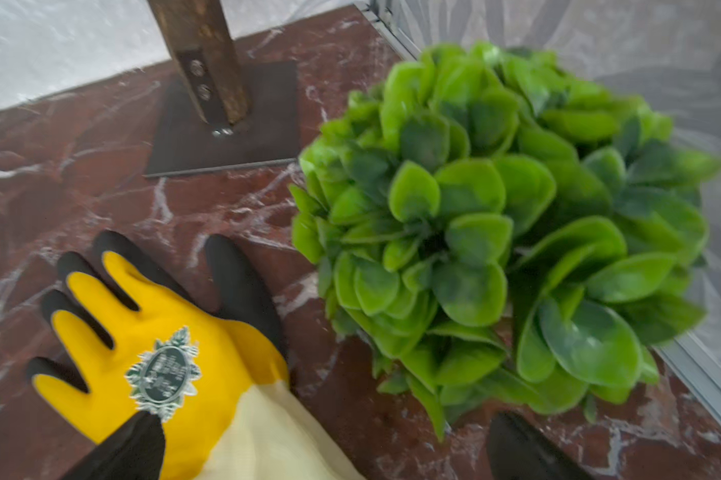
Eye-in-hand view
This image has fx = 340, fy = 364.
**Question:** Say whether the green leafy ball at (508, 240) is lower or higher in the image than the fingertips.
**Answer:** The green leafy ball at (508, 240) is higher in the image.

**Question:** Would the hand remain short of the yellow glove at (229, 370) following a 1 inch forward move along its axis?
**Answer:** Yes

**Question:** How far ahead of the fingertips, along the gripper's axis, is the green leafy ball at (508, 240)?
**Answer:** About 2.1 centimetres along the axis.

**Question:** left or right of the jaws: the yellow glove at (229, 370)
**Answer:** Left, no doubt.

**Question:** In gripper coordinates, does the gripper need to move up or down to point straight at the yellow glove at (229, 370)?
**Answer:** You'd move down.

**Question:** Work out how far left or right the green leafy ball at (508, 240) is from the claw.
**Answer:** I'd say 5.0 centimetres to the right.

